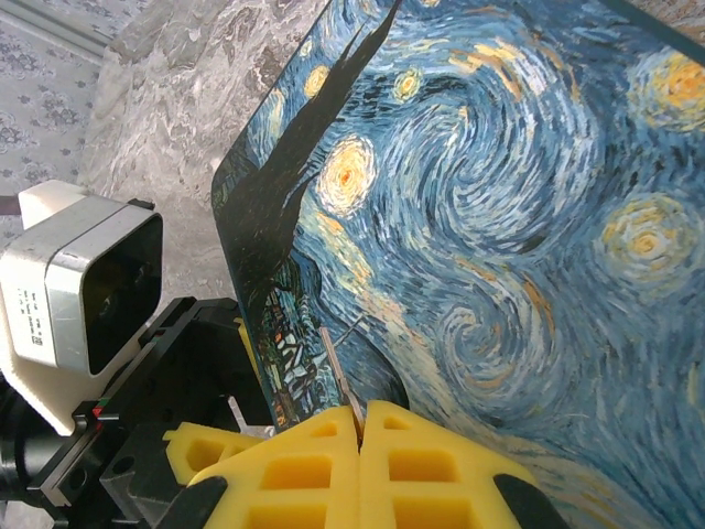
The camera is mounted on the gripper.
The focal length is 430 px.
Q1. Tell me how far into the scene the painted box at 529,198 sits, measured from the camera. Use a full sentence.
A1. The z-distance from the camera to the painted box at 529,198 is 8.5 cm.

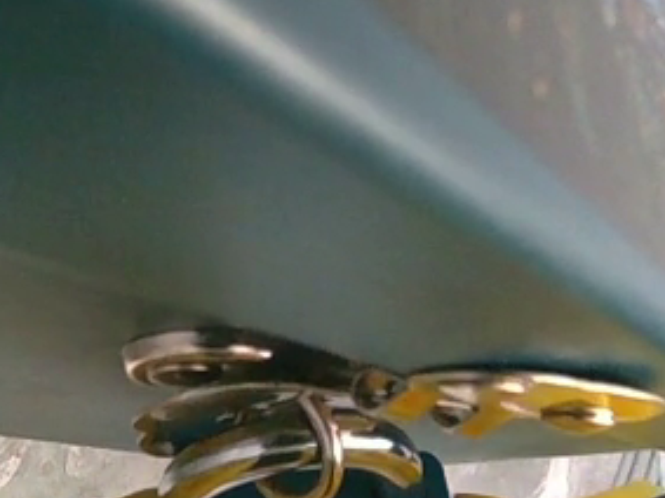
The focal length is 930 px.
Q2. Tell me how far into the scene the spot at 146,5 sits, measured from the camera. Use a full sentence.
A2. The z-distance from the camera to the spot at 146,5 is 3.1 cm.

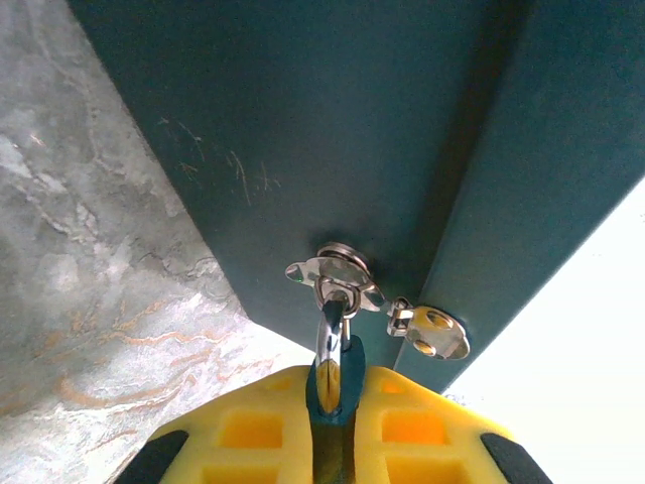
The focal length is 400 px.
Q3. Tell me how far into the scene the hasp at 333,274 sits, measured from the camera. Use a full sentence.
A3. The z-distance from the camera to the hasp at 333,274 is 9.1 cm.

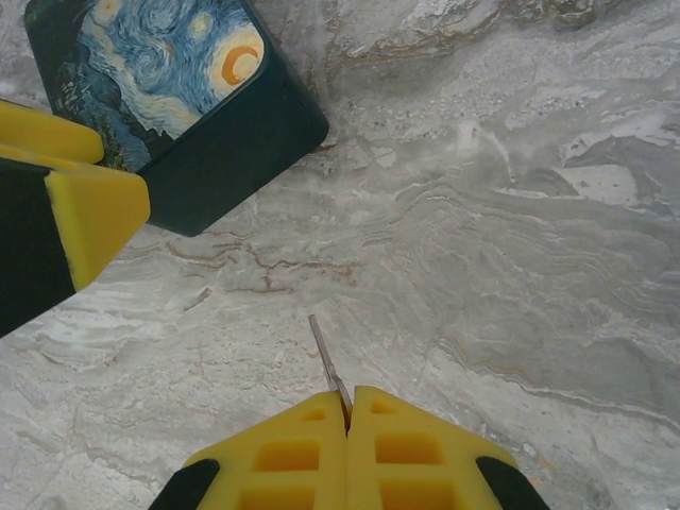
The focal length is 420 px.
Q4. Tell me how far into the scene the spot at 273,337 sits, measured from the camera. Use a full sentence.
A4. The z-distance from the camera to the spot at 273,337 is 24.5 cm.

